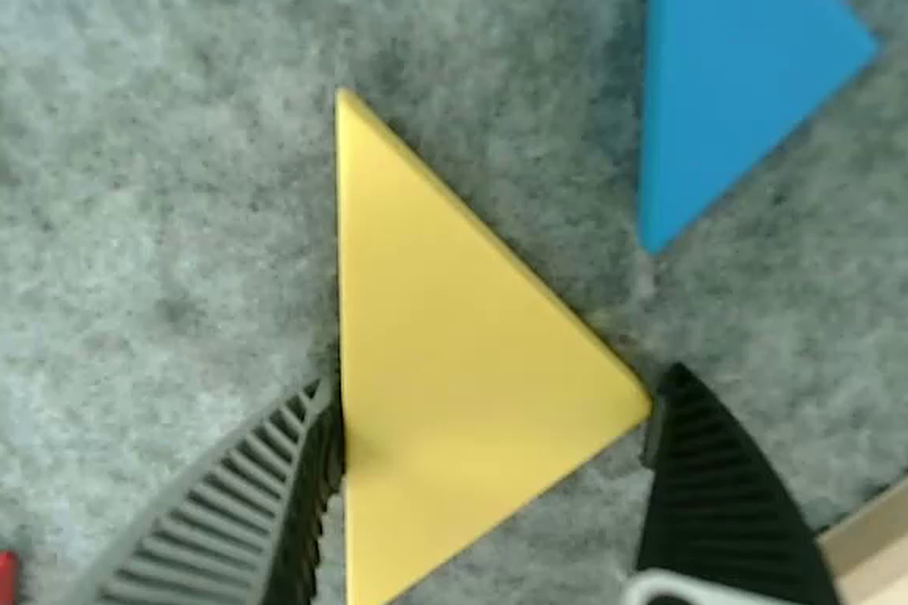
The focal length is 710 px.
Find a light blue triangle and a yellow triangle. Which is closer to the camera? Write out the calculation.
Light blue triangle: at (724, 60), depth ≈ 8.5 cm
Yellow triangle: at (439, 376), depth ≈ 11.1 cm
Compare the depths: 8.5 < 11.1
Answer: light blue triangle
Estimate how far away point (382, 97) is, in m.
0.091
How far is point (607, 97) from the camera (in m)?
0.091
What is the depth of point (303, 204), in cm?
10.0
